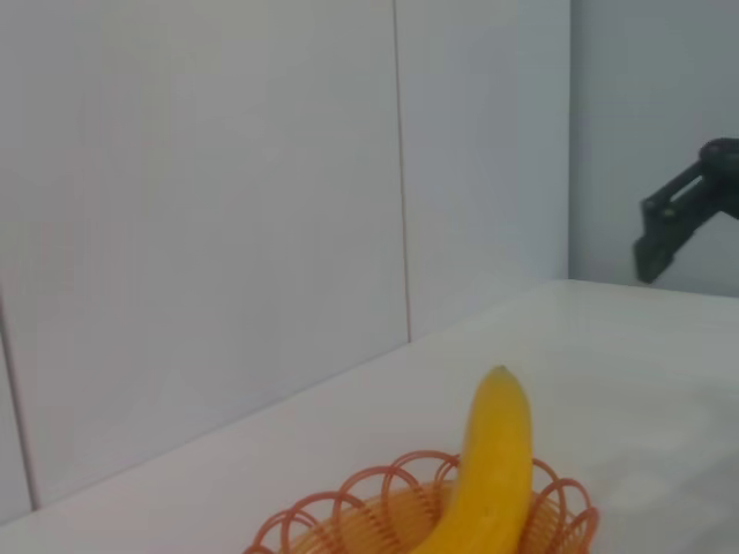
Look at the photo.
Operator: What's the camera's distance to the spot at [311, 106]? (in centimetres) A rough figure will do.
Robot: approximately 58 cm
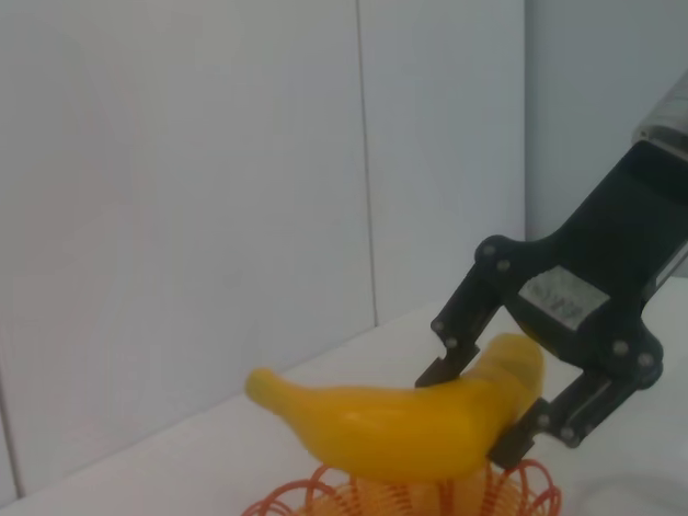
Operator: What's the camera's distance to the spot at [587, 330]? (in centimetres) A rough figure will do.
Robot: approximately 28 cm
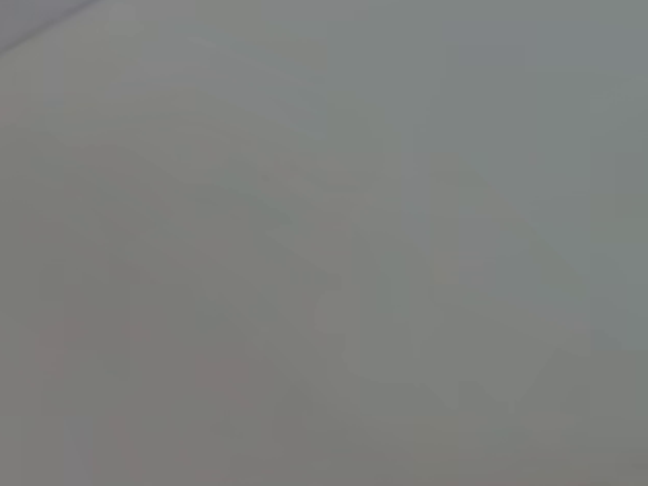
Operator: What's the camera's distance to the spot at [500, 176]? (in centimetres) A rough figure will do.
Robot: approximately 35 cm
